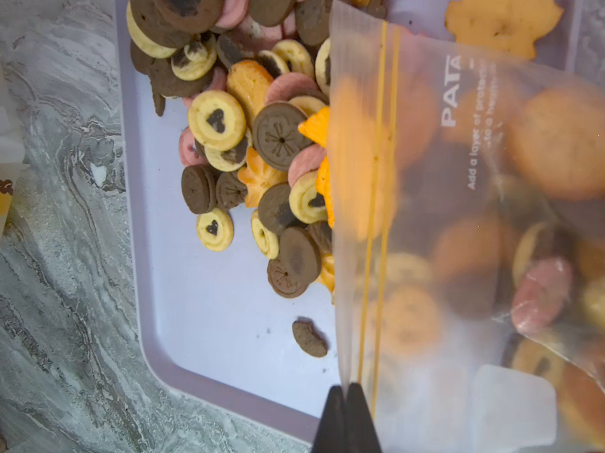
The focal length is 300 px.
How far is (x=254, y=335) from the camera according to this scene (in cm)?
21.8

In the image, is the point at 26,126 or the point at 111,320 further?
the point at 26,126

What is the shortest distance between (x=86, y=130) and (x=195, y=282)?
0.161 m

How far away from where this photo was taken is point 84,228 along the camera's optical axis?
306 millimetres

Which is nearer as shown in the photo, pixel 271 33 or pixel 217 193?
pixel 271 33

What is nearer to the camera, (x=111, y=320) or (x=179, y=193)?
(x=179, y=193)

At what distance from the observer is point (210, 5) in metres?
0.155

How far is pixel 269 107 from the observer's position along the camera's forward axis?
5.51 inches

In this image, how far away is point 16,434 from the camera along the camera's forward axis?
0.443 meters

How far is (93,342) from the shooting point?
12.80 inches

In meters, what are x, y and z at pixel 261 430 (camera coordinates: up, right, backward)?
(-0.146, -0.030, -0.232)

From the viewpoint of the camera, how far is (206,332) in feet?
0.793

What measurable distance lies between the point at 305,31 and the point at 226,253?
140 mm

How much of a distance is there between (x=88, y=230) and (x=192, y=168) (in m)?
0.166

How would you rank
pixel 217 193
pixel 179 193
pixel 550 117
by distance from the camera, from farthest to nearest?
pixel 179 193, pixel 217 193, pixel 550 117

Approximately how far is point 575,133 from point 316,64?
11.6 cm

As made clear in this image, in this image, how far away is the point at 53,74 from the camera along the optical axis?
0.972ft

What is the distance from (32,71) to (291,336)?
32.9 cm

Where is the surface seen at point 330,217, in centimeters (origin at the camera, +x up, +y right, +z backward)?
(0.4, 1.4, -13.3)

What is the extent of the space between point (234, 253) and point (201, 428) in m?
0.155

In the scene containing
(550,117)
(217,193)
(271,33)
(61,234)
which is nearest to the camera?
(550,117)

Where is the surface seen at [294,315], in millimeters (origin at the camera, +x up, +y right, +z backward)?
(-55, -4, -199)

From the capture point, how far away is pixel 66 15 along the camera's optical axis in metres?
0.277
